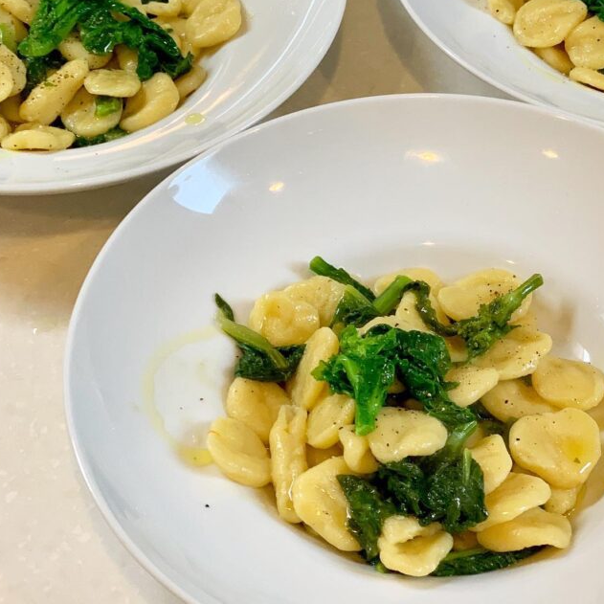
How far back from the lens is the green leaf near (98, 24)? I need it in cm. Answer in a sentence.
Looking through the camera, the green leaf near (98, 24) is about 65.9 centimeters away.

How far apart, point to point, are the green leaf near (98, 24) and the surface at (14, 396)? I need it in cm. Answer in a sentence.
Going straight from the green leaf near (98, 24) to the surface at (14, 396) covers 16.5 centimeters.

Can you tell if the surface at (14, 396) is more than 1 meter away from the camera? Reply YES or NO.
NO

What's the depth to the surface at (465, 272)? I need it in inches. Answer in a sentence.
The z-distance from the camera to the surface at (465, 272) is 23.7 inches.

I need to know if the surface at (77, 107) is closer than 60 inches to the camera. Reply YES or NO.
YES

